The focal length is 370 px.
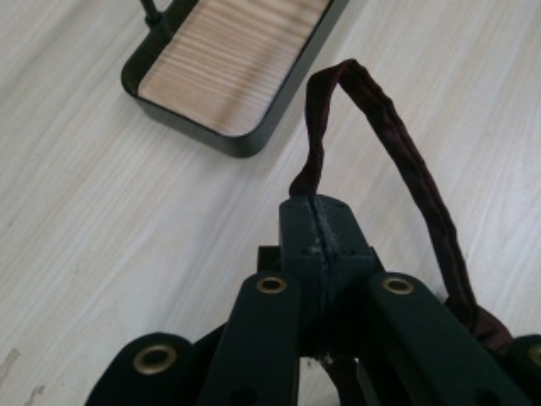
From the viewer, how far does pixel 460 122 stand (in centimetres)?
23.6

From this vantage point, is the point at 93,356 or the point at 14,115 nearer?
the point at 93,356

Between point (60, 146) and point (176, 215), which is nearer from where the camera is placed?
point (176, 215)

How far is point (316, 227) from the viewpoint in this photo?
97 millimetres

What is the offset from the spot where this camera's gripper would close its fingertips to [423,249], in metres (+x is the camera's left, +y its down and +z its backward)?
(-0.078, 0.021, -0.103)

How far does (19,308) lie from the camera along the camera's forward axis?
0.730 feet

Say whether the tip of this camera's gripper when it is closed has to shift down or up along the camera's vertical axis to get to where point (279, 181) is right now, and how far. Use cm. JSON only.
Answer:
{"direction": "up", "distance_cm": 2.0}

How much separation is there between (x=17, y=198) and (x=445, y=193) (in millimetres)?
276

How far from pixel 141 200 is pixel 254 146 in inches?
3.19

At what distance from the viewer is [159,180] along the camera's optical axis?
24.0 centimetres

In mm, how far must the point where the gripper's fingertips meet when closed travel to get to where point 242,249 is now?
117

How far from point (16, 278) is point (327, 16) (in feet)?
0.862

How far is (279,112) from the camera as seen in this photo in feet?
0.774

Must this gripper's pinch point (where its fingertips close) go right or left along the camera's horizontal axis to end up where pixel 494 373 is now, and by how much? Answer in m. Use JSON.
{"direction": "right", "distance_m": 0.019}

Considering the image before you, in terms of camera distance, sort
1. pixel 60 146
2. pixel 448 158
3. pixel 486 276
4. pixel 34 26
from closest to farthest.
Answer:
pixel 486 276
pixel 448 158
pixel 60 146
pixel 34 26

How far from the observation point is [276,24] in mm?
257

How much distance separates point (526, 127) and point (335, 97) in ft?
0.408

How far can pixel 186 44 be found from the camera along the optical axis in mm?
256

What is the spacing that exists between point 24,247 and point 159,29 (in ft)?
0.547

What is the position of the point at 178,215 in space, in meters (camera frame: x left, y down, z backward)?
(0.058, 0.008, -0.232)

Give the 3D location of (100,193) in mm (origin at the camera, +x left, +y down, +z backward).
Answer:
(111, -6, -240)

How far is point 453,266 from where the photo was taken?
0.206 m

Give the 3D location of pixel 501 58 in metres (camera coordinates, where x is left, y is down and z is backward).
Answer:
(-0.160, -0.100, -0.248)

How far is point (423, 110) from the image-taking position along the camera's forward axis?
24.1 cm

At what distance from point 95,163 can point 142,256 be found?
0.074 metres

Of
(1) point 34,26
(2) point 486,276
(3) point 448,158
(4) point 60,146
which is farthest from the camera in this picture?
(1) point 34,26
